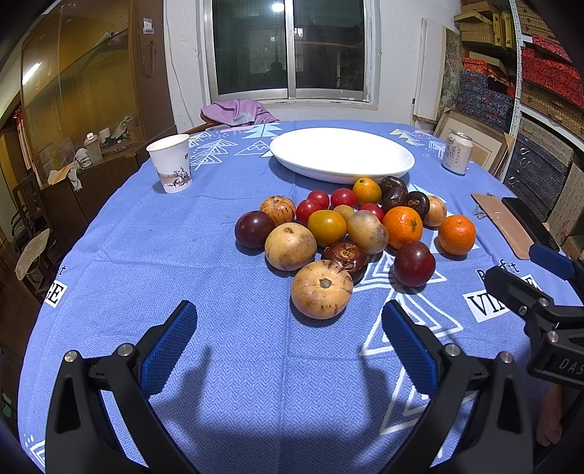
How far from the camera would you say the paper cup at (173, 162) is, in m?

0.295

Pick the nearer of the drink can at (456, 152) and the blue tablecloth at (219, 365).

blue tablecloth

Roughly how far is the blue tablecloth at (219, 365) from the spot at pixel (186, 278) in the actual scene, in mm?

92

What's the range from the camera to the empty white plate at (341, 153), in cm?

40.3

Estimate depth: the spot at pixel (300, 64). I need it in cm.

115.1

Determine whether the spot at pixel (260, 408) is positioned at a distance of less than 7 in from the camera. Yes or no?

yes

